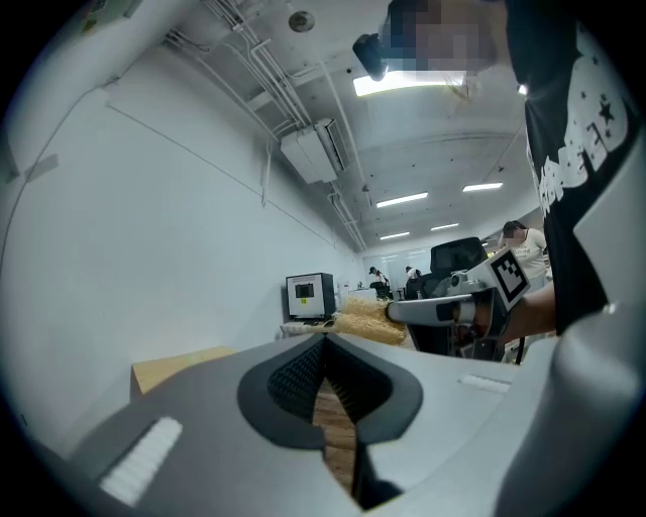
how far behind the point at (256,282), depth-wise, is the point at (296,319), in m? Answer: Close to 0.21 m.
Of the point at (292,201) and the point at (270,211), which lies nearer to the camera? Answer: Going with the point at (270,211).
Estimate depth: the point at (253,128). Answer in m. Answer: Depth: 1.54 m.
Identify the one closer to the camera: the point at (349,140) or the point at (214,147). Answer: It looks like the point at (214,147) is nearer.
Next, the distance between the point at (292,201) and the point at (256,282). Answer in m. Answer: Best guess: 1.41 m.
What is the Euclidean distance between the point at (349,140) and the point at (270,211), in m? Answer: They're about 1.89 m apart.
